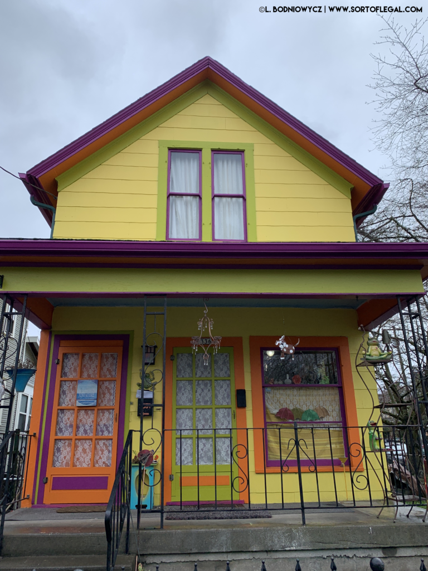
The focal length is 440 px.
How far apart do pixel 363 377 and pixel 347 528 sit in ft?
9.44

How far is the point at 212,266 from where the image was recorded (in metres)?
5.57

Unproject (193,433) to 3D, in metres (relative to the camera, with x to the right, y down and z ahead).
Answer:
(-0.30, 2.20, 6.46)

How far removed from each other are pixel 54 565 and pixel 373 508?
3888 millimetres

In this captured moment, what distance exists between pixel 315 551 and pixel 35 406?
4.37 meters

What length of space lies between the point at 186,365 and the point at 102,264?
7.35ft

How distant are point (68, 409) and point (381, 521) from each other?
4473 millimetres

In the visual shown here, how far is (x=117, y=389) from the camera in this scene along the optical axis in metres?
6.62

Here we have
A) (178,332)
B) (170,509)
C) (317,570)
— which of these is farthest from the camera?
(178,332)

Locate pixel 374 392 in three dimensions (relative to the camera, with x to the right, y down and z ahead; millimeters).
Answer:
(2492, 1660, 6766)

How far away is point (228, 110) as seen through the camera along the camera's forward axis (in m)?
7.75

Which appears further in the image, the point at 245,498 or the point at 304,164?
the point at 304,164

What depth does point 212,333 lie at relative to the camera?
271 inches

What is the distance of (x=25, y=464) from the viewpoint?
251 inches

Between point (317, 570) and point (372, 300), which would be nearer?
point (317, 570)

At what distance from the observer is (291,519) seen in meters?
4.85

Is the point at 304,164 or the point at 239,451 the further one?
the point at 304,164

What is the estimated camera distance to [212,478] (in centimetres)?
632

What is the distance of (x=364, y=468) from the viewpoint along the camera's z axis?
644cm

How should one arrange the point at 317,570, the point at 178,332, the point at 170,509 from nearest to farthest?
the point at 317,570 → the point at 170,509 → the point at 178,332

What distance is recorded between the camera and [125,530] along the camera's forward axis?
177 inches

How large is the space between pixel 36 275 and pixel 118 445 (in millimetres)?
2792

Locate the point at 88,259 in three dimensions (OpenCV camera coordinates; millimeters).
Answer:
(-1560, -323, 5426)
